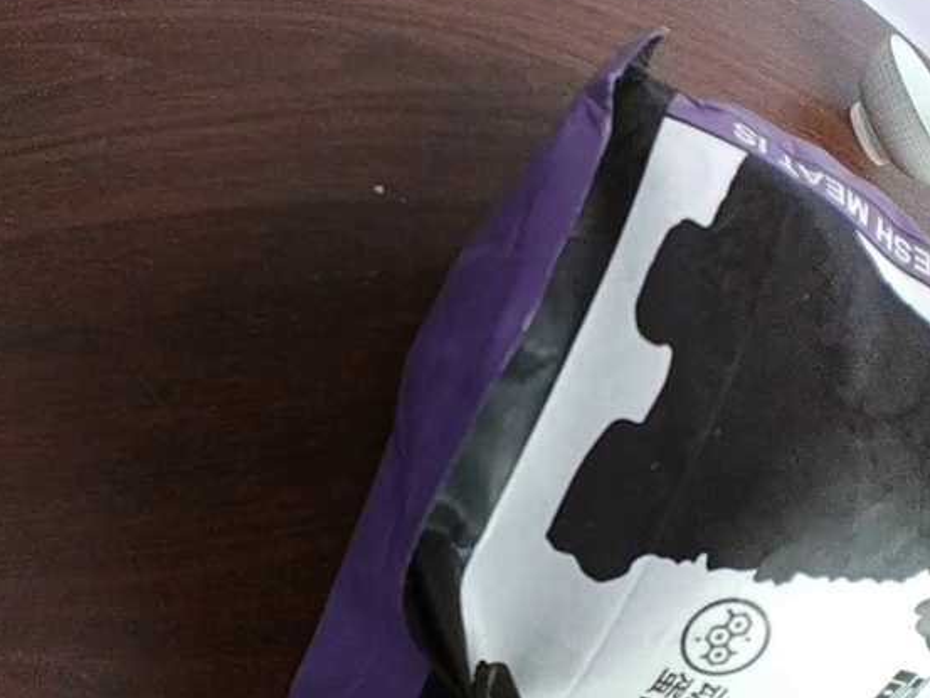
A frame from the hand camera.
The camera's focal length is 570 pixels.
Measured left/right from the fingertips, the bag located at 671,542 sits 0.033 meters right.
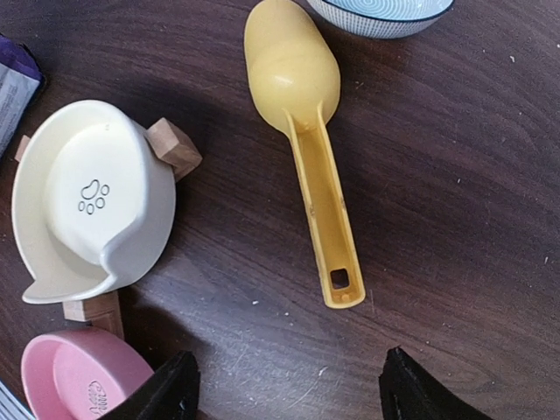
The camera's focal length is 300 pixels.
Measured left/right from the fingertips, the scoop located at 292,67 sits 0.003 meters right.
